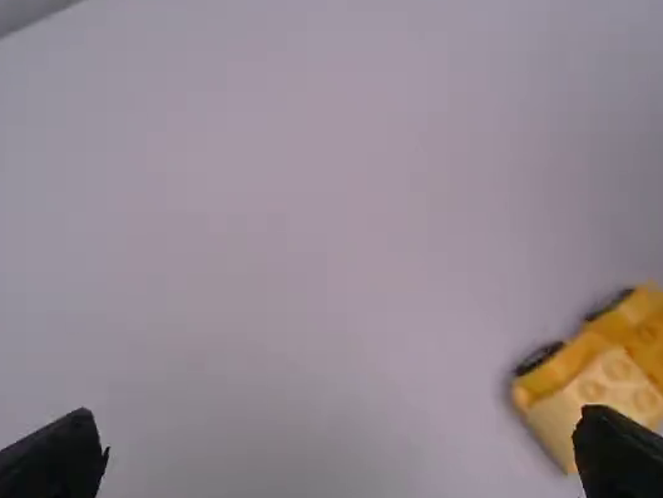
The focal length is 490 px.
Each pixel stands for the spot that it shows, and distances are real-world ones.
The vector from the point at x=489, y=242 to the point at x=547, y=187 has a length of 5 cm.
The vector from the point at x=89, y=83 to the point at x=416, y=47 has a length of 22 cm.
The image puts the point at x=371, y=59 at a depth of 32 cm.
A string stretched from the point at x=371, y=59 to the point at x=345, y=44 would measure 2 cm.
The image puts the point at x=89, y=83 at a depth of 32 cm.
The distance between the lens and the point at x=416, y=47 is 32 cm.
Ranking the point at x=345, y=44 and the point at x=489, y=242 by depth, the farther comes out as the point at x=345, y=44.
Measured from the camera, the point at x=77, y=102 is 32 cm away.
